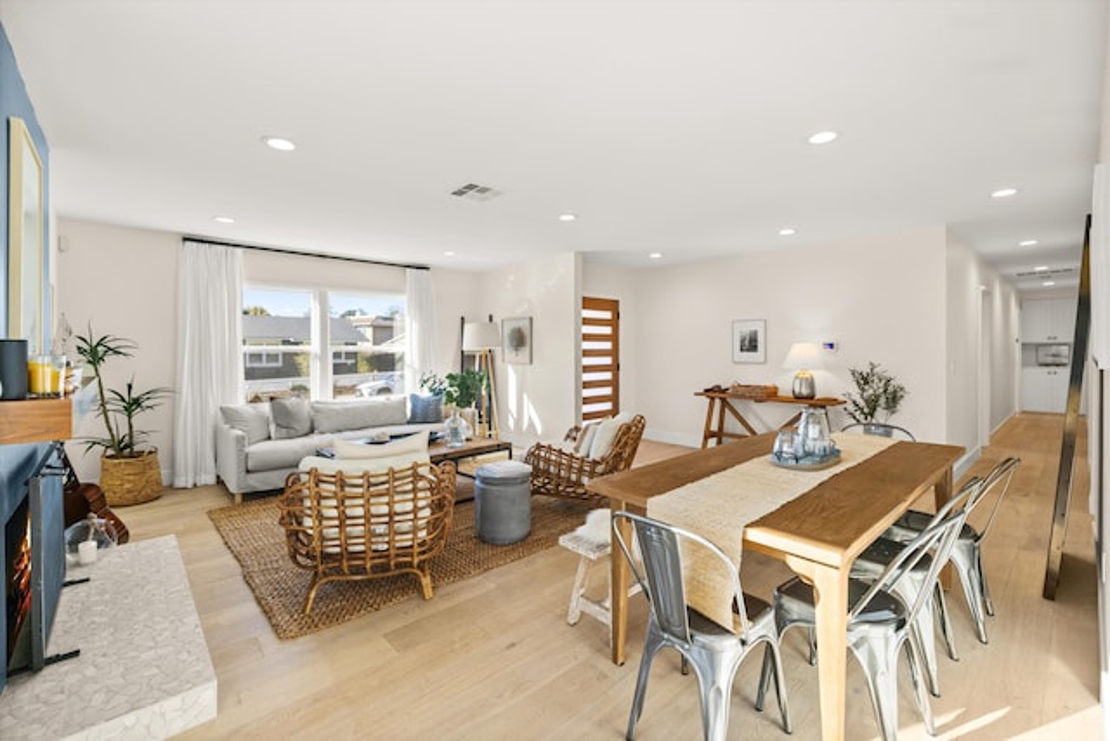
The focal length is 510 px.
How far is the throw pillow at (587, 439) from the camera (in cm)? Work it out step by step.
Opposite edges: (592, 421), (581, 456)
True size: about 30.2 cm
Size in pixels = sqrt((592 - 581)^2 + (456 - 421)^2) = 37 px
Distance = focal length * true size / size in pixels = 510 * 30.2 / 37 = 416.3 cm
